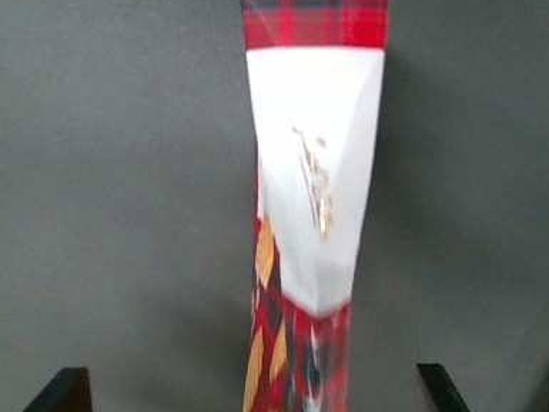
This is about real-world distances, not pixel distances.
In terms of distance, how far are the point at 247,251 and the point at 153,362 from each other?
0.255 ft

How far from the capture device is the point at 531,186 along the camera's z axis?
25.6cm

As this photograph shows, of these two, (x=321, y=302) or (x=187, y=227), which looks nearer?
(x=321, y=302)

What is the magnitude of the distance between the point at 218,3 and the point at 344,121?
12.9 centimetres

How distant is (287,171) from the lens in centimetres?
15.0

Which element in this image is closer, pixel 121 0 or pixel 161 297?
pixel 121 0

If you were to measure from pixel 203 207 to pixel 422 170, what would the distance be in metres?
0.106

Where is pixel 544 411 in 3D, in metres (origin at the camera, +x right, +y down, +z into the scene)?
(0.138, 0.105, 0.281)

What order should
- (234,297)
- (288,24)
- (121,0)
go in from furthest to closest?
(234,297), (121,0), (288,24)

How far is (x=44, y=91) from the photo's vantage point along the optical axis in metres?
0.259

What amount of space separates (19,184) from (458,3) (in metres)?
0.221

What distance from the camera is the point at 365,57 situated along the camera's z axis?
0.145 meters

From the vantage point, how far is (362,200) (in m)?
0.156

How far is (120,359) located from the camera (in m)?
0.287

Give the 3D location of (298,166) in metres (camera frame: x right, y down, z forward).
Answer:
(0.007, -0.011, 0.148)

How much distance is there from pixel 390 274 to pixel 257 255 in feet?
0.315

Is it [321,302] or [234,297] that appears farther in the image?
[234,297]

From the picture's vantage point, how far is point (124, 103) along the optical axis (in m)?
0.258

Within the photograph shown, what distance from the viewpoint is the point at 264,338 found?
184 mm

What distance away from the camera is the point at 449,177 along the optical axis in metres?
0.257

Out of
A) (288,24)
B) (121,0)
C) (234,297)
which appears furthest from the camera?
(234,297)

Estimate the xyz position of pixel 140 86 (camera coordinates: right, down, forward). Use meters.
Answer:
(-0.062, -0.055, 0.256)
